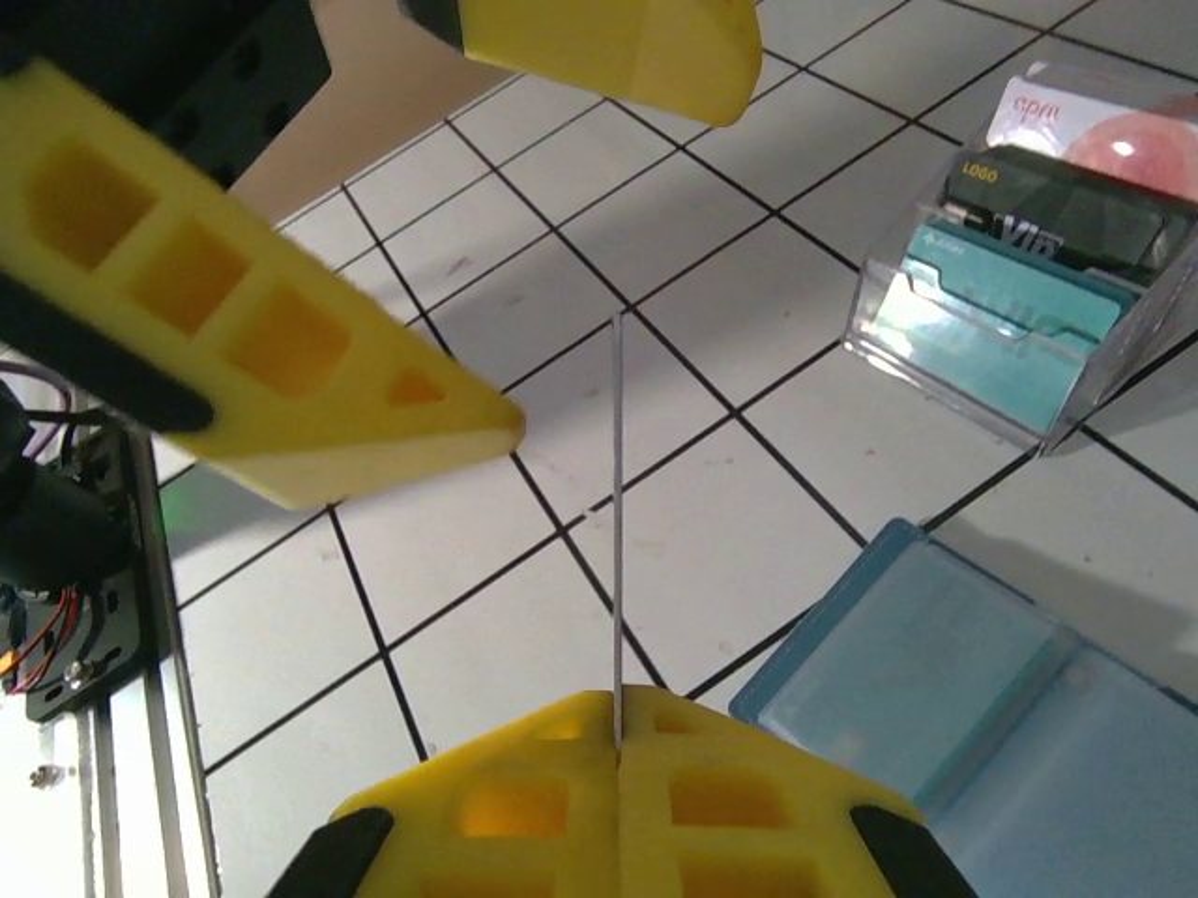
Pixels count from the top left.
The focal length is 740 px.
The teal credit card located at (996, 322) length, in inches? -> ~3.3 inches.
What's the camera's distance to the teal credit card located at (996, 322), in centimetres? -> ~29.7 centimetres.
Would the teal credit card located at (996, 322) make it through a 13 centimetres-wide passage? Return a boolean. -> True
